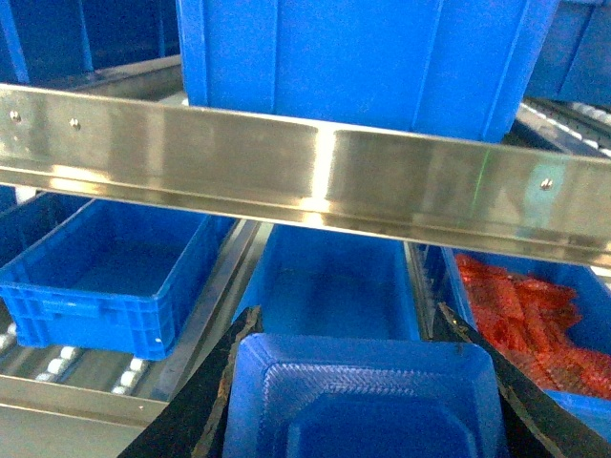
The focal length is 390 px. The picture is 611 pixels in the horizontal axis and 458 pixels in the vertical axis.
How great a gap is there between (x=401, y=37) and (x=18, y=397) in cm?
87.6

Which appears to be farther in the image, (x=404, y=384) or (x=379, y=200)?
(x=379, y=200)

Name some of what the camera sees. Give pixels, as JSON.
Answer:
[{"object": "empty blue bin", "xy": [334, 281]}]

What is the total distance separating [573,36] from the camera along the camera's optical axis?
2.269 ft

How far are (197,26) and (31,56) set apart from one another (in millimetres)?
169

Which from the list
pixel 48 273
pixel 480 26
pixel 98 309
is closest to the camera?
pixel 480 26

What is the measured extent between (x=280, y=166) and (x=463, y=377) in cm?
28.0

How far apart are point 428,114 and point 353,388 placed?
13.05 inches

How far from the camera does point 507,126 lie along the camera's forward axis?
34.8 centimetres

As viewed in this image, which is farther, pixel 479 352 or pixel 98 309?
pixel 98 309

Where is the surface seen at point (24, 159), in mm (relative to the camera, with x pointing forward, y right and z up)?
(363, -272, 75)

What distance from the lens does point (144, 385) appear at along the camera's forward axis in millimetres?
728

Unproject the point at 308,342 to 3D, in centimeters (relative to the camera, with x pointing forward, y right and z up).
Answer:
(6.6, -0.1, -1.8)

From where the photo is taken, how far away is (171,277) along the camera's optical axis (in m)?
0.744

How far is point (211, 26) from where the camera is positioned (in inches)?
12.98

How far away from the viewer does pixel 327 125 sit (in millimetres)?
302

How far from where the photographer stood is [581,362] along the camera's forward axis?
2.427 ft

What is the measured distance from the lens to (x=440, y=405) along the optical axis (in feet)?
0.217
